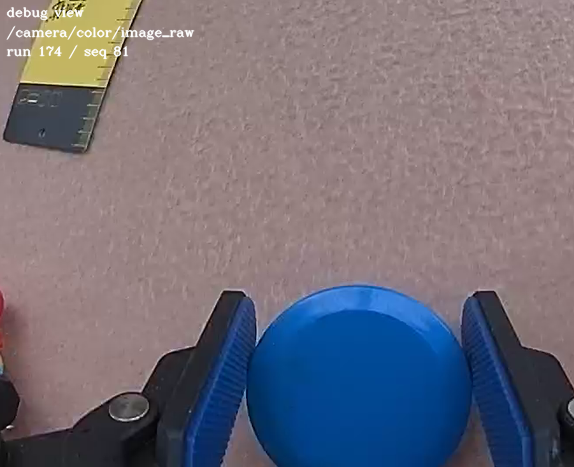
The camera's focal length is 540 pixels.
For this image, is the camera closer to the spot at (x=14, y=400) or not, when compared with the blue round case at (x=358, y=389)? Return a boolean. false
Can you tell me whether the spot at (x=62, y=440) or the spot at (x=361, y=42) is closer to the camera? spot at (x=62, y=440)
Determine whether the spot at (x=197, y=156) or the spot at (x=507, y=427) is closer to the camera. spot at (x=507, y=427)
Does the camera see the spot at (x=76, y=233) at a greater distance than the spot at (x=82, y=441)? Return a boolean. true
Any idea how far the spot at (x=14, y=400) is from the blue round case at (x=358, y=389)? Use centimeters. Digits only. 11
